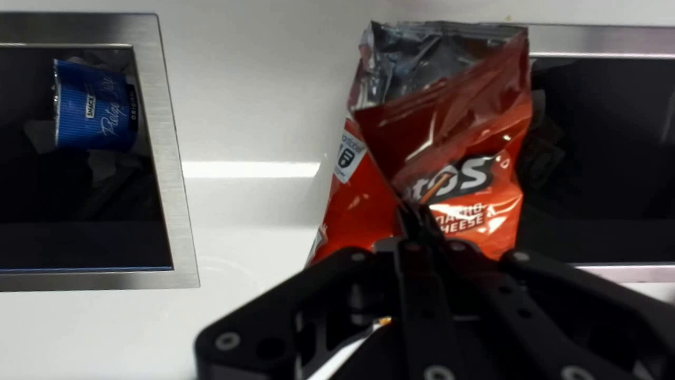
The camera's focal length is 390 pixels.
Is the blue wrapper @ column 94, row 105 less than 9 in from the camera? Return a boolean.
False
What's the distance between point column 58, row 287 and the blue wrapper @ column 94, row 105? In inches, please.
Around 9.7 in
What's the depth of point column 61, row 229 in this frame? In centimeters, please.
Around 32.3 cm
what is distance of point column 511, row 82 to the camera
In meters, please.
Around 0.142 m
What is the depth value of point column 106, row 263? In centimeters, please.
Around 28.5 cm
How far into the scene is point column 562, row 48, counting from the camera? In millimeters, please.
Around 238 mm
